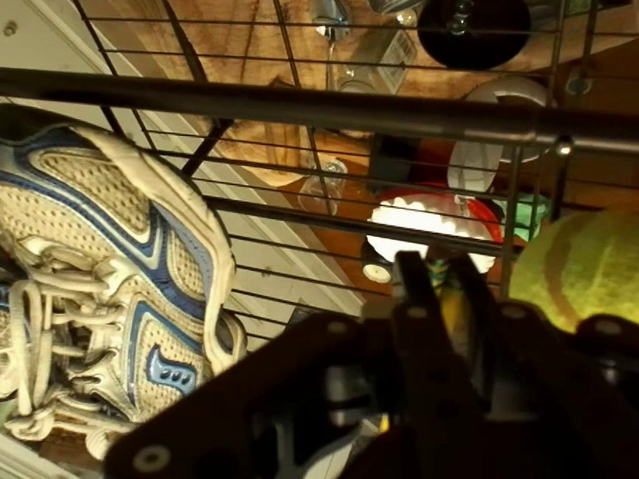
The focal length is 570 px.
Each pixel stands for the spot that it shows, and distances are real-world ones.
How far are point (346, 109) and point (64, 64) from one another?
6.016 ft

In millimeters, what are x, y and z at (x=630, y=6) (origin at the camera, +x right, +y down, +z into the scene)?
(235, -176, 422)

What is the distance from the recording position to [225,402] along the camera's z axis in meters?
0.10

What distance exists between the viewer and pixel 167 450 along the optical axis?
0.09m

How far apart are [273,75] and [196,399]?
0.56 m

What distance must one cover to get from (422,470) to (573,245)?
135 millimetres

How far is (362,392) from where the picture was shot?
12.3 cm

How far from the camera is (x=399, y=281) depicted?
154 millimetres

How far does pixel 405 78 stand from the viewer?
54.1 centimetres

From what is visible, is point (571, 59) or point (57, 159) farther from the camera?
point (571, 59)

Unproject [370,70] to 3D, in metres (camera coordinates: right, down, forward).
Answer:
(0.048, -0.158, 0.525)

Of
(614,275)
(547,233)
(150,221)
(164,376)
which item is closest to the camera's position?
(614,275)

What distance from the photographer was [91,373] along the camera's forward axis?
303 mm

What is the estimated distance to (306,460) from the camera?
4.50 inches

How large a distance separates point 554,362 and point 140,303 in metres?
0.23

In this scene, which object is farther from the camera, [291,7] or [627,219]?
[291,7]

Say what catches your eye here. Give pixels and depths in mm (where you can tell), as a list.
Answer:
- wire shelf (307,101)
- pencil (454,310)
- tennis ball (608,275): 175 mm

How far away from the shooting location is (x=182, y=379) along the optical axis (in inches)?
13.11
